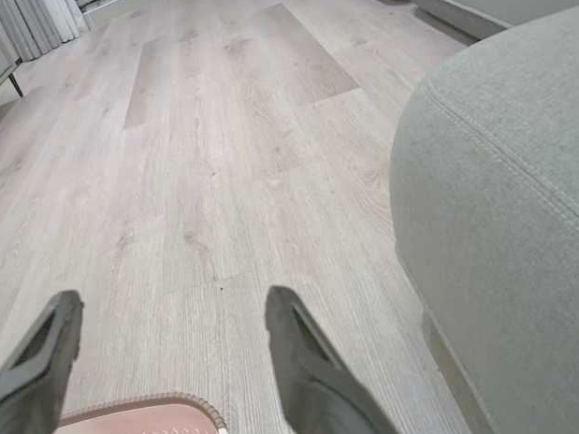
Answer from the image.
Q1. what is distance between the point located at [132, 416] and point [139, 300]
A1. 38.6 cm

Q2. Point [51, 133] is how far from point [180, 337]?
A2. 147.7 cm

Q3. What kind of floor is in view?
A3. Light wood-look planks

Q4. How far from the camera would you say the point located at [132, 416] is?
A4. 50.7 cm

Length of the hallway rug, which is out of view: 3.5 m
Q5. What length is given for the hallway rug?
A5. 3.5 m

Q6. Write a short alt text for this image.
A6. Gripper fingers above a pale plank floor beside a soft upholstered piece of furniture.

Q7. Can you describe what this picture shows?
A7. A gripper's two dark fingers reach over a pale wood-look floor, with a rounded grey-green upholstered piece of furniture on the right and part of a pink object with a ridged rim at the bottom.

